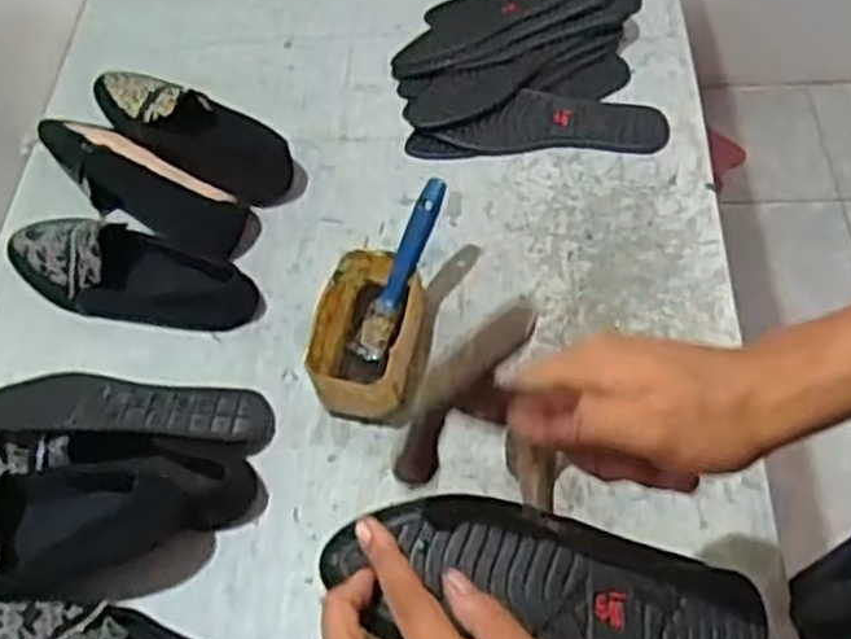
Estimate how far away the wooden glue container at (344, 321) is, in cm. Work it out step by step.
Edge pixels: (367, 249), (367, 424)
Real size across the view ≈ 14.2 cm
Apparent size = 424 - 249 = 175 px
Focal length ≈ 900 px
Distance = focal length · real size / apparent size = 900 · 14.2 / 175 = 73.0 cm
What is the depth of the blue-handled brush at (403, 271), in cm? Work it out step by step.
Edge pixels: (445, 181), (362, 362)
Real size across the view ≈ 16.5 cm
Apparent size = √((445 - 362)² + (362 - 181)²) = 199 px
Distance = focal length · real size / apparent size = 900 · 16.5 / 199 = 74.6 cm
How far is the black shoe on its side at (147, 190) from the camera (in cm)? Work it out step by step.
Edge pixels: (37, 126), (248, 242)
Real size across the view ≈ 22.9 cm
Apparent size = √((248 - 37)² + (242 - 126)²) = 241 px
Distance = focal length · real size / apparent size = 900 · 22.9 / 241 = 85.5 cm
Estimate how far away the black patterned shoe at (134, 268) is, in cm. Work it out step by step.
Edge pixels: (6, 253), (260, 294)
Real size across the view ≈ 22.7 cm
Apparent size = √((260 - 6)² + (294 - 253)²) = 257 px
Distance = focal length · real size / apparent size = 900 · 22.7 / 257 = 79.5 cm
